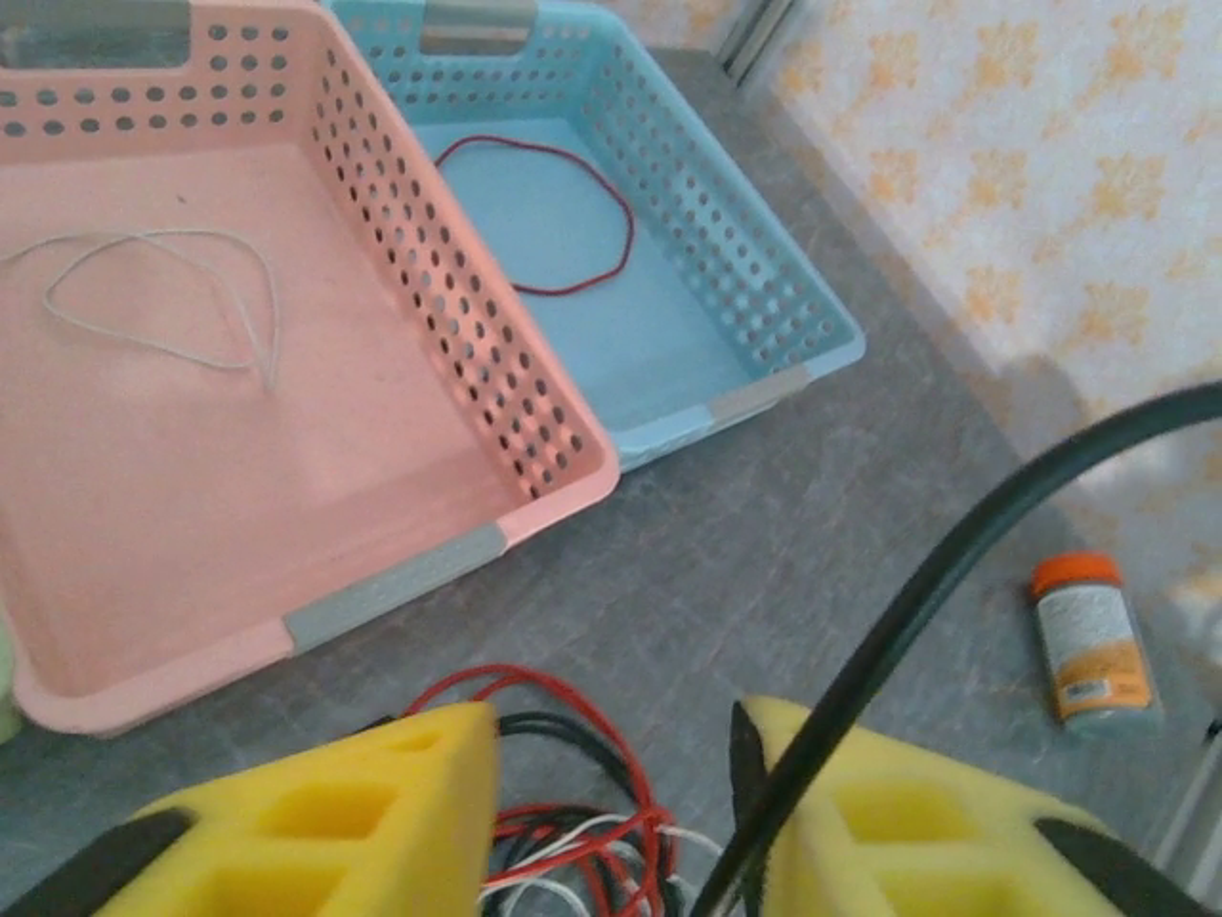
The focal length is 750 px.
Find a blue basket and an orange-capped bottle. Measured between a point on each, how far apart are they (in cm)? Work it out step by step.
Blue basket: pixel (650, 363), depth ≈ 46.8 cm
Orange-capped bottle: pixel (1079, 640), depth ≈ 46.7 cm
Gap across the image ≈ 32.1 cm
Depth gap = 46.8 - 46.7 = 0.1 cm
Straight-line distance = √(gap across the image² + depth gap²) = √(32.1² + 0.1²) = 32.1 cm
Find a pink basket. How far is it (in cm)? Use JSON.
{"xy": [287, 478], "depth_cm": 33.1}
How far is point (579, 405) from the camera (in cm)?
31.7
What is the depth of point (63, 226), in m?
0.343
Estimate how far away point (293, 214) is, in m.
0.403
